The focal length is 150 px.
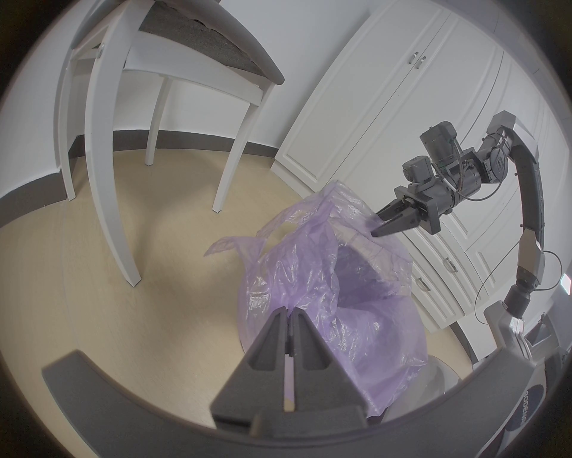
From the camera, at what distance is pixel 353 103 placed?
620 millimetres

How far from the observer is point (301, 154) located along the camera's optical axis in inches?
34.17

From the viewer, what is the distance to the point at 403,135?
54.6 cm

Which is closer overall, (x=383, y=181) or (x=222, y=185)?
(x=222, y=185)

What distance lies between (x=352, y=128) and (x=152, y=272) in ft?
3.173

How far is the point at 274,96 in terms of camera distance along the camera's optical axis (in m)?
0.792

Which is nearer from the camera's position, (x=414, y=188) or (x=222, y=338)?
(x=414, y=188)

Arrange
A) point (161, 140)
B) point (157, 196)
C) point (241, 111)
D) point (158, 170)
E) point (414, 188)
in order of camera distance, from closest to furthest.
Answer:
point (414, 188) → point (157, 196) → point (158, 170) → point (161, 140) → point (241, 111)

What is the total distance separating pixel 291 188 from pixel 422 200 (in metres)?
0.864

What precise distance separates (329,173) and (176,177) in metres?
0.740

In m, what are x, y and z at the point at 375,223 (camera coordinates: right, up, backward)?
(0.134, 0.011, -0.212)

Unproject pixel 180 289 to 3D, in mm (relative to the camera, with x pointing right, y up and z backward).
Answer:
(-228, -129, -285)

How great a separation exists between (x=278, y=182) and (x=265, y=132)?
42.3 centimetres

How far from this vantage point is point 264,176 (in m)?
0.904

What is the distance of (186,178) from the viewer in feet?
1.742

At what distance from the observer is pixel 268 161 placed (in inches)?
44.65

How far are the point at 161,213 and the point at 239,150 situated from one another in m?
0.288

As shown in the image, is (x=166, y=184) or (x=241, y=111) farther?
(x=241, y=111)

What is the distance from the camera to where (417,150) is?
0.529 m

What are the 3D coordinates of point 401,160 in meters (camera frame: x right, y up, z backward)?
(0.543, 0.329, -0.589)

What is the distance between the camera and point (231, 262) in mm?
402

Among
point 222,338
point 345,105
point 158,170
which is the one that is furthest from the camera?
point 345,105

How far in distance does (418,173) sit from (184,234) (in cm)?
51.6
